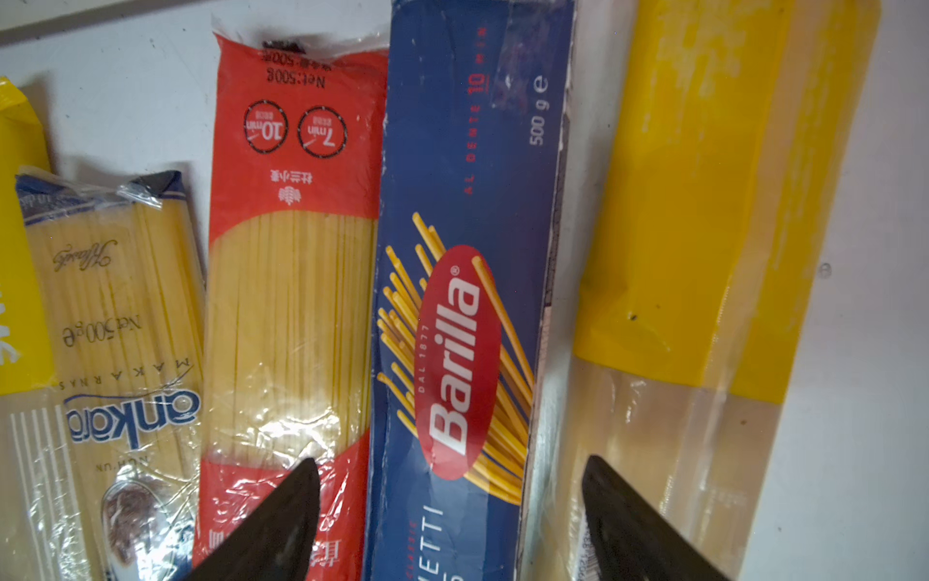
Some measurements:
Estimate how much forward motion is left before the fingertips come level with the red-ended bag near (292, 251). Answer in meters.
0.076 m.
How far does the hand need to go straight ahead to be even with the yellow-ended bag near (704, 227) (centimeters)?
5.1 cm.
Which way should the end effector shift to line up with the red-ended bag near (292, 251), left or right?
Left.
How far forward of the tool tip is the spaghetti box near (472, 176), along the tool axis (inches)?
2.5 in.
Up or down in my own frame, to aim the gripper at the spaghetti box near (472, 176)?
Up.
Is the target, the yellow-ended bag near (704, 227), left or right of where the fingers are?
Right.
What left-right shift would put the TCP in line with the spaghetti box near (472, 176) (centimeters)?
Right: 1.2 cm.
